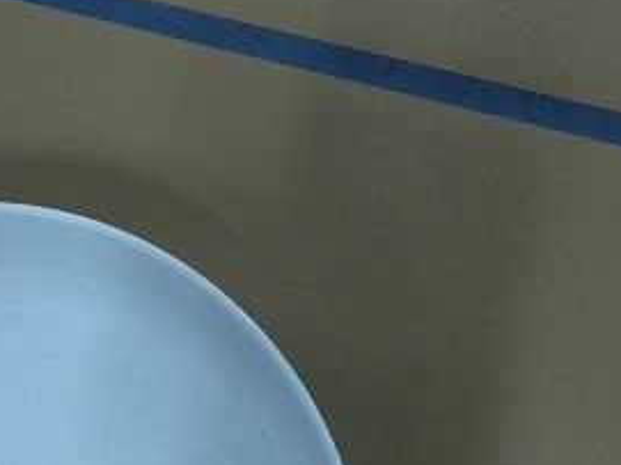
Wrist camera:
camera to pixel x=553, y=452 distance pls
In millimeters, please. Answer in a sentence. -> Its depth is about 314 mm.
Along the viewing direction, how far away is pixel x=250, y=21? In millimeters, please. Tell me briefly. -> Maybe 329 mm.
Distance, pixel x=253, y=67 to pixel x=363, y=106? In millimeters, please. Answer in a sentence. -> The distance is about 37 mm.
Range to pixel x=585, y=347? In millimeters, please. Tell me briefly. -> Somewhere near 312 mm.
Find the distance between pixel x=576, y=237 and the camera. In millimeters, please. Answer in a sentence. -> Its depth is about 312 mm.
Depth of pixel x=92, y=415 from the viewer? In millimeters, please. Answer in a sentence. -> Pixel x=92, y=415 sits about 332 mm away.
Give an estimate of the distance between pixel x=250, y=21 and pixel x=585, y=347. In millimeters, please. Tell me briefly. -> Straight line: 142 mm.
